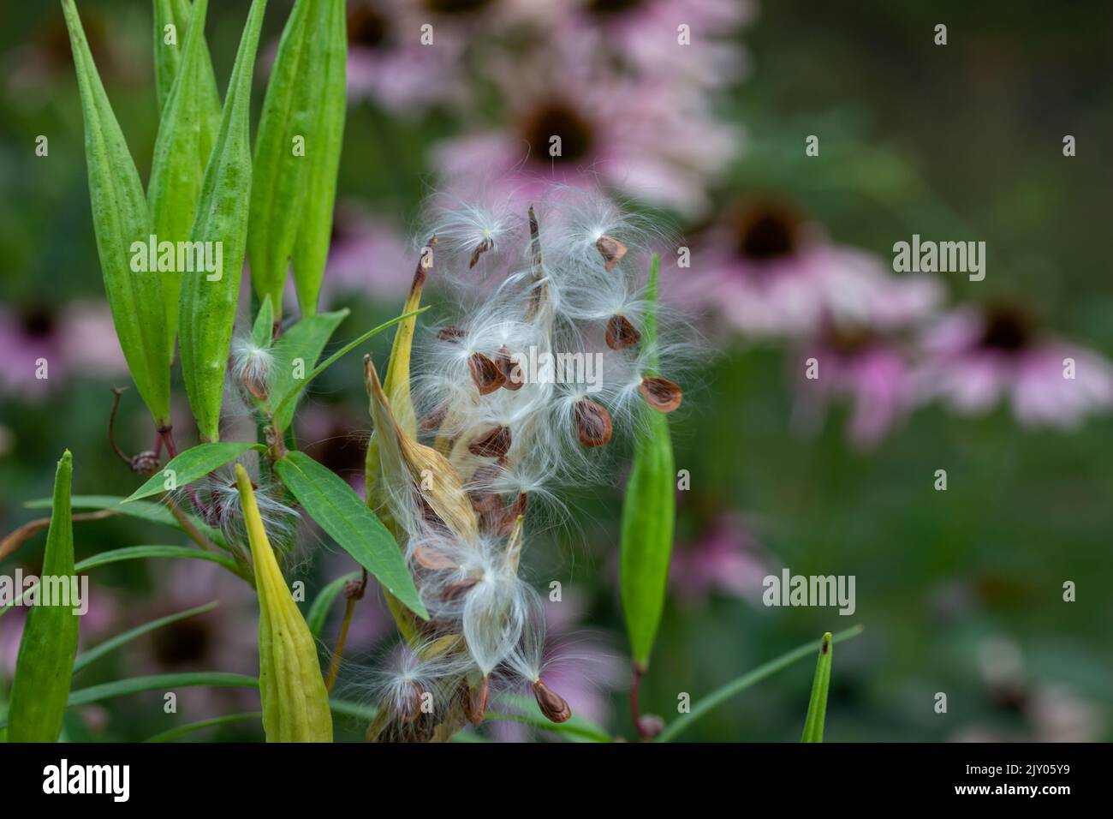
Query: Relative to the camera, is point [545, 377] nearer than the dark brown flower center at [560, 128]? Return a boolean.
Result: True
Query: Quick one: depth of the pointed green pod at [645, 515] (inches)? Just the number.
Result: 15.5
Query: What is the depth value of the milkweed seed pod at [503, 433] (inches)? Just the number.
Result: 13.6
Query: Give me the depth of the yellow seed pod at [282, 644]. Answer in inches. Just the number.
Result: 13.1
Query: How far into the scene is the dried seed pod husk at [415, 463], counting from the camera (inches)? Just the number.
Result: 13.1
